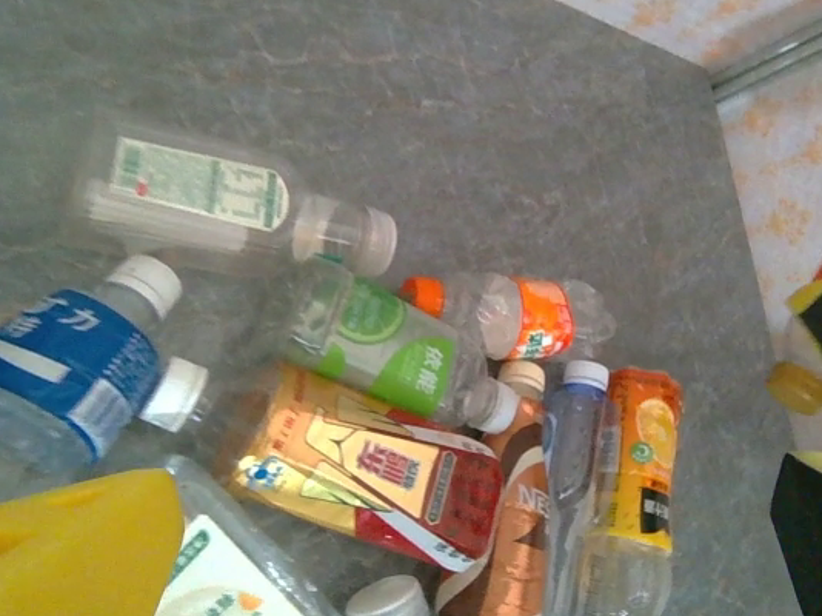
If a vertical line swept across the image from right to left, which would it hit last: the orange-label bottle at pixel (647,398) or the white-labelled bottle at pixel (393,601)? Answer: The white-labelled bottle.
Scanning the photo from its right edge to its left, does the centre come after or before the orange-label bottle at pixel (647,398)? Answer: After.
